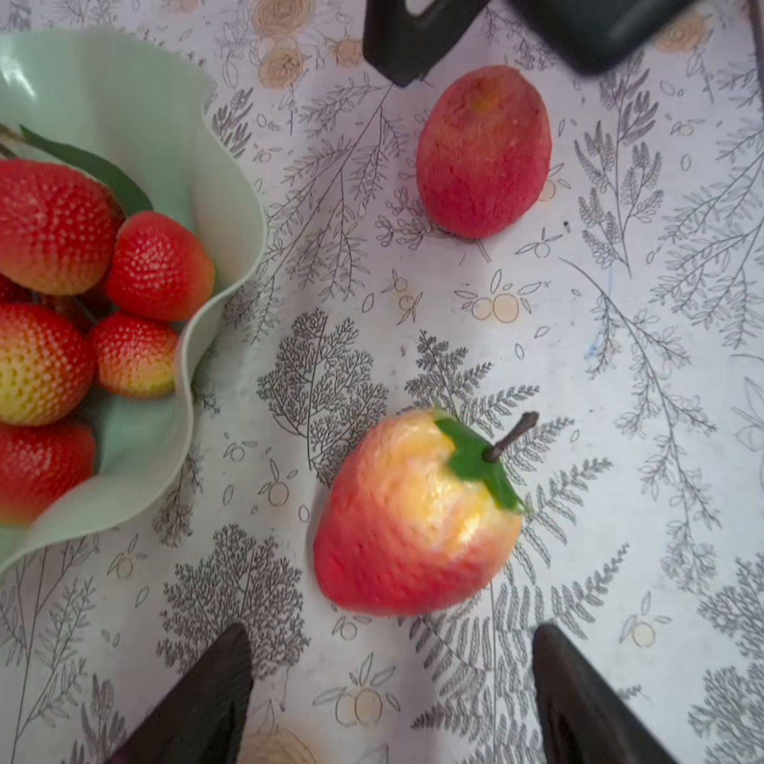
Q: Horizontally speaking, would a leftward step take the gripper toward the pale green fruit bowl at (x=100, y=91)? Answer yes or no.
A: Yes
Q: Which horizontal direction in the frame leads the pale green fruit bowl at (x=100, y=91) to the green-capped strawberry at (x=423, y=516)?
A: Right
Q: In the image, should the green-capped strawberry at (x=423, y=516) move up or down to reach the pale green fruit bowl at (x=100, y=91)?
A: Up
